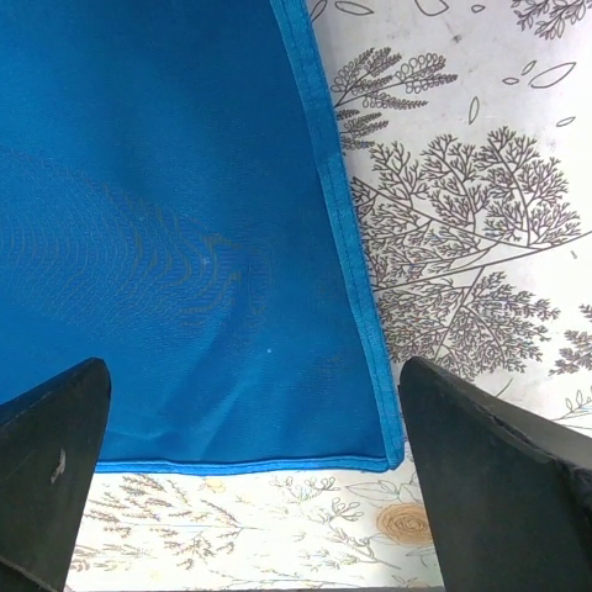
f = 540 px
From the fingertips, the distance to the blue cloth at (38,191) comes to 10.8 centimeters.
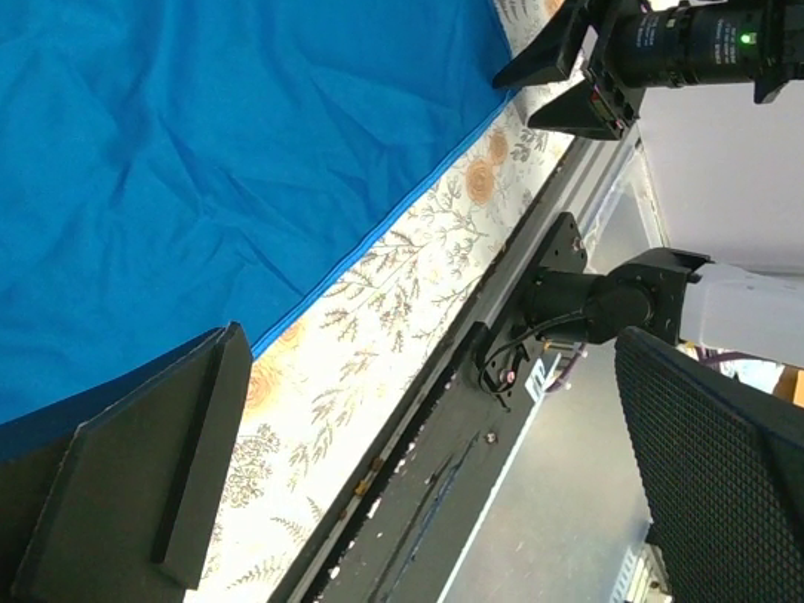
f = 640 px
From the fingertips, the distance to the blue cloth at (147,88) comes to 23.5 centimeters.
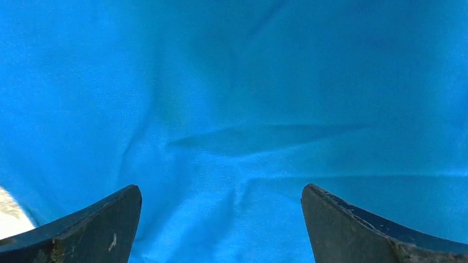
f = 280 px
From the fingertips, the distance to the blue cloth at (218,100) comes to 5.7 centimeters.
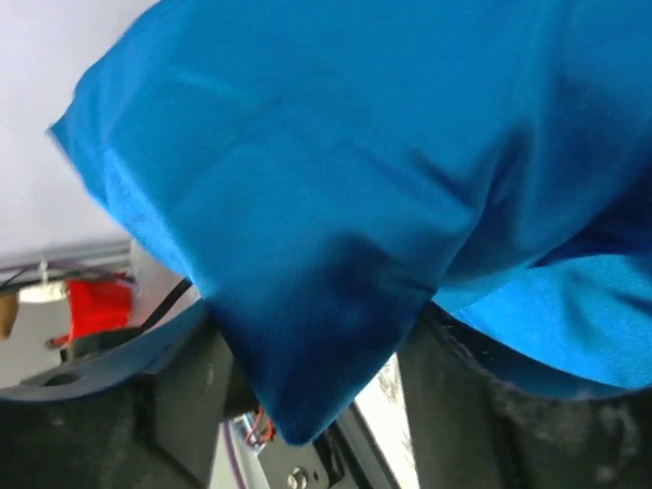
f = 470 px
From the fingertips, the distance to the blue cloth at (370,145) comes to 6.3 centimeters.
